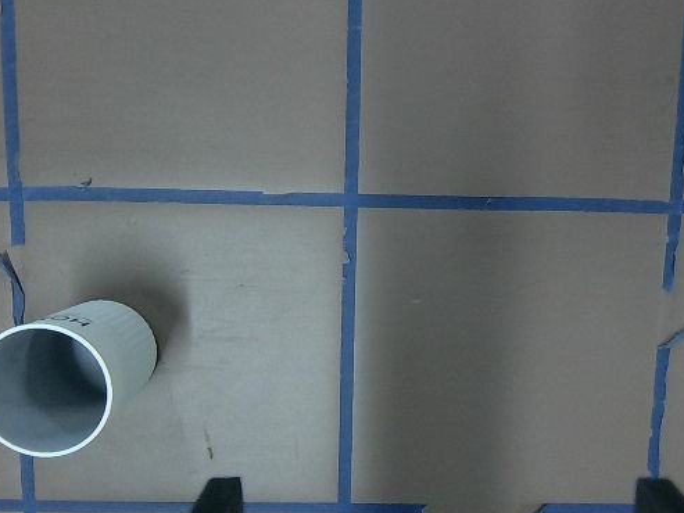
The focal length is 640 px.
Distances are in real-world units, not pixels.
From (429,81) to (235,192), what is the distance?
161 mm

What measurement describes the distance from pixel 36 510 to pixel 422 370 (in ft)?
1.030

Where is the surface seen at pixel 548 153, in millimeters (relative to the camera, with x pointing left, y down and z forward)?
(-150, -75, 460)

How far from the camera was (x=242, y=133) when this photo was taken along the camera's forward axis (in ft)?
1.530

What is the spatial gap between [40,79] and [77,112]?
33 mm

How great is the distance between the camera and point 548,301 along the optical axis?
472 millimetres

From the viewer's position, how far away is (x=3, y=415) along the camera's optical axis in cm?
41.0

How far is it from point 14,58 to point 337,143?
0.232 meters

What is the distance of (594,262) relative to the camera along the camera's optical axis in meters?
0.468

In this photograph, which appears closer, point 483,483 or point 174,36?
point 174,36

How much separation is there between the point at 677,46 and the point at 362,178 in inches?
9.66

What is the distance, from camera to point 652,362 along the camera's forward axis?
0.475 metres

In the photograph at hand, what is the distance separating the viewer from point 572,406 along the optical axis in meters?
0.481

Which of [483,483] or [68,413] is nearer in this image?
[68,413]

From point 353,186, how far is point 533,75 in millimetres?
152

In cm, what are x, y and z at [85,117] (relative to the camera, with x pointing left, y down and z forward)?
(18.1, -9.9, 46.9)

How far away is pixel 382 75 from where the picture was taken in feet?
1.503

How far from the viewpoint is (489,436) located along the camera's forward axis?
48.5 centimetres

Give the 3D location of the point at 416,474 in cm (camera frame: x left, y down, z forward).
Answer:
(-5.8, 16.8, 49.1)

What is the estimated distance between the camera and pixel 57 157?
0.473 meters
